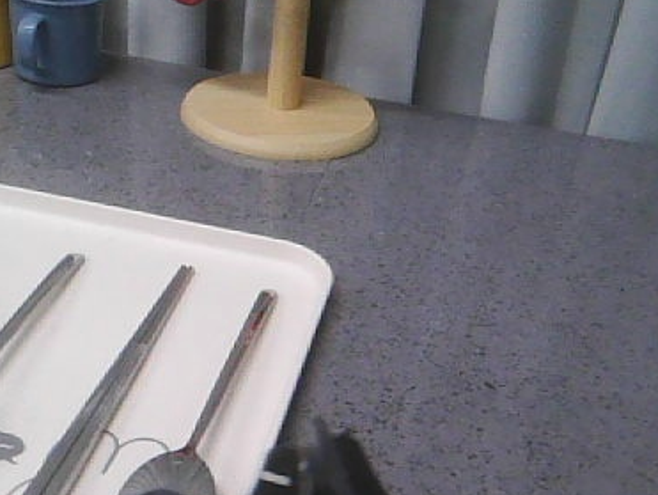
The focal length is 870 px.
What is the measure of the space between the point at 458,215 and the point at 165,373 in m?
0.25

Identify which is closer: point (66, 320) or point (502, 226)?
point (66, 320)

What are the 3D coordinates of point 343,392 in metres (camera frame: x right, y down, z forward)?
(0.006, 0.067, 0.399)

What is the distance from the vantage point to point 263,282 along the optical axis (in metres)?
0.47

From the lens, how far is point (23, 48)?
2.147 feet

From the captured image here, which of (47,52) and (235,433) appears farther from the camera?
(47,52)

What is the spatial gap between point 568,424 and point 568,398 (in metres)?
0.02

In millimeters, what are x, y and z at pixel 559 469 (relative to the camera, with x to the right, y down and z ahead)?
(98, 94, 372)

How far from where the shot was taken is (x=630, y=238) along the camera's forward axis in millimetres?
566

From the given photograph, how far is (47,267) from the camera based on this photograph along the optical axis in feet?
1.49

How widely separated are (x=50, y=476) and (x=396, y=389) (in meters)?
0.16

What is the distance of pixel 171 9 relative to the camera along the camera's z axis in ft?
2.41

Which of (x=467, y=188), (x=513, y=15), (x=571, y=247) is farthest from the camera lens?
(x=513, y=15)

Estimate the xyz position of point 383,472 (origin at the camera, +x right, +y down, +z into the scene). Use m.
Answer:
(0.023, 0.093, 0.359)

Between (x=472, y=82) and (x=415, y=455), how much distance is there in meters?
0.43

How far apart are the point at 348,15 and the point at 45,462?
0.48 meters

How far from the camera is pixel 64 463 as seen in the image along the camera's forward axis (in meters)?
0.34

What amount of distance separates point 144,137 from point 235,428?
30.5cm

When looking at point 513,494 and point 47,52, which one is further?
point 47,52

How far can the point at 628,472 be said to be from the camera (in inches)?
14.79

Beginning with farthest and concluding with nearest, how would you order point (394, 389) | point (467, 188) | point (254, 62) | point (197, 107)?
point (254, 62) > point (197, 107) > point (467, 188) > point (394, 389)

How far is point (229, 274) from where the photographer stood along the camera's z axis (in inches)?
18.57

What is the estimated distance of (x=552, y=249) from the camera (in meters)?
0.54
